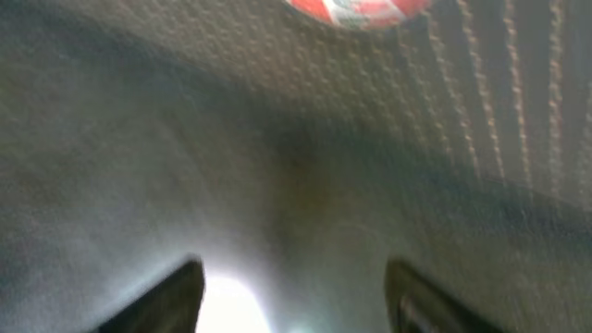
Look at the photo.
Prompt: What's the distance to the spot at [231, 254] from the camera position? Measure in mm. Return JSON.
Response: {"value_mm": 255}

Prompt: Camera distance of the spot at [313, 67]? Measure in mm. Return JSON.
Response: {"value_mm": 248}

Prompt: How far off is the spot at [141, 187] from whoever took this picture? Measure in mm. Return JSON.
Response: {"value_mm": 262}

